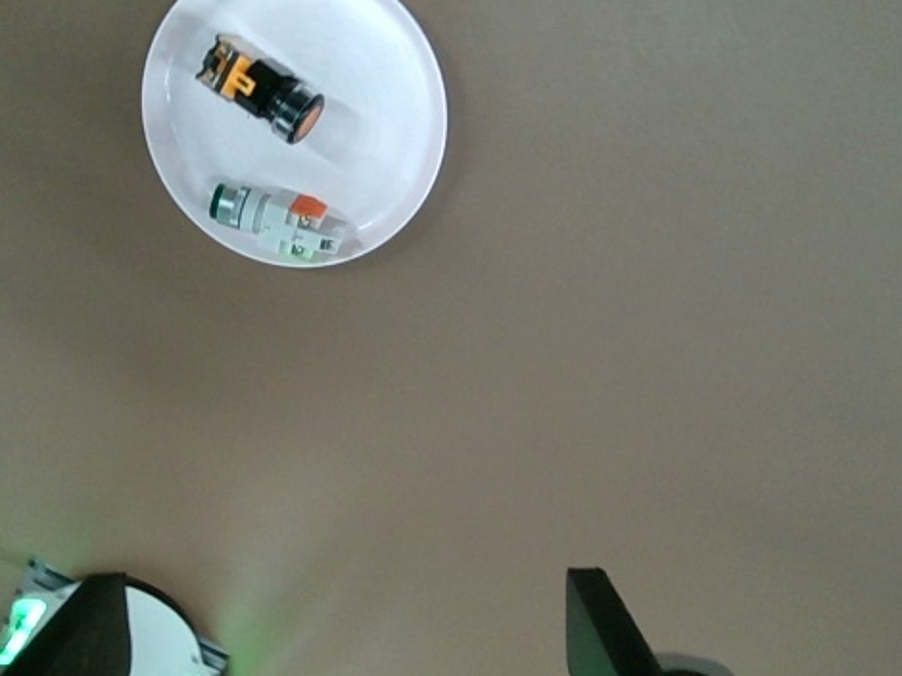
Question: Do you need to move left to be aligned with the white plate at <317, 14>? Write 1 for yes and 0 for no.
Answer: 1

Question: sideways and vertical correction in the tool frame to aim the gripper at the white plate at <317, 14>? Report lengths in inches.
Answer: 1.2 inches left, 7.9 inches up.

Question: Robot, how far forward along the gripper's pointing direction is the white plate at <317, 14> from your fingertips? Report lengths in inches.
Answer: Roughly 11.3 inches.

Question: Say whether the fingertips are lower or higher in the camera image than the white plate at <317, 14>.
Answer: Lower.

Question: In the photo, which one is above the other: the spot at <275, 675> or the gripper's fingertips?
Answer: The gripper's fingertips.

